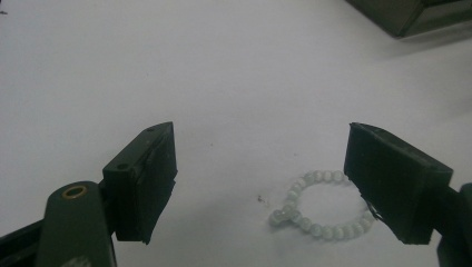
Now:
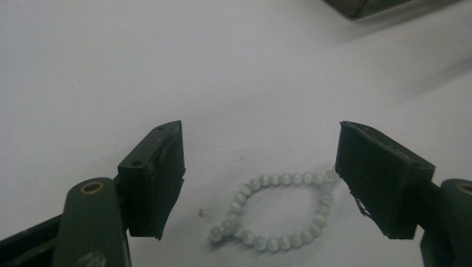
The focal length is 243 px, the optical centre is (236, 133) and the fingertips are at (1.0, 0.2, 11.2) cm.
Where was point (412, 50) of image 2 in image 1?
[456, 71]
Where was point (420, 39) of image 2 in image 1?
[464, 61]
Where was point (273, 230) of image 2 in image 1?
[326, 220]
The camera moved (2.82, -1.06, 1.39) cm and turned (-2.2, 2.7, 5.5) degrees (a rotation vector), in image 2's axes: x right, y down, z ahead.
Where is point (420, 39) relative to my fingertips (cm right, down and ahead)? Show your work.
Same point in image 1: (464, 61)
Lens distortion: small
Corrected for the turn = (464, 61) rotated by (2.2, -2.7, -5.5) degrees = (438, 33)
Shift in x = 438 - 420 = 18 px
Pixels from centre = 438 - 236 = 202 px
Depth = (focal length * move right - pixels from centre * move ahead) / shift = (243 * 2.82 - 202 * 1.39) / 18 = (685.26 - 280.78) / 18 = 404.48 / 18 = 22.5 cm
Right of the camera: about 17.3 cm
Down from the camera: about -8.8 cm
From the fingertips = (right, down, depth) - fingertips = (17.3, -8.8, 22.5) - (1.0, 0.2, 11.2) = (16.3, -9.0, 11.3) cm
If I closed now, would that point be between the fingertips? no
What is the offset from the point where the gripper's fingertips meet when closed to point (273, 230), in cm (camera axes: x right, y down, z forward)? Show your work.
Same point in image 1: (326, 220)
Lens distortion: small
Corrected for the turn = (326, 220) rotated by (2.2, -2.7, -5.5) degrees = (319, 200)
Shift in x = 319 - 273 = 46 px
Pixels from centre = 319 - 236 = 83 px
Depth = (focal length * move right - pixels from centre * move ahead) / shift = (243 * 2.82 - 83 * 1.39) / 46 = (685.26 - 115.37) / 46 = 569.89 / 46 = 12.4 cm
Right of the camera = (x - centre x) * depth / focal length = (273 - 236) * 12.4 / 243 = 1.9 cm
Down from the camera = (y - centre y) * depth / focal length = (230 - 133) * 12.4 / 243 = 4.9 cm
From the fingertips = (right, down, depth) - fingertips = (1.9, 4.9, 12.4) - (1.0, 0.2, 11.2) = (0.9, 4.7, 1.2) cm
If I closed now, would that point be between the fingertips? no
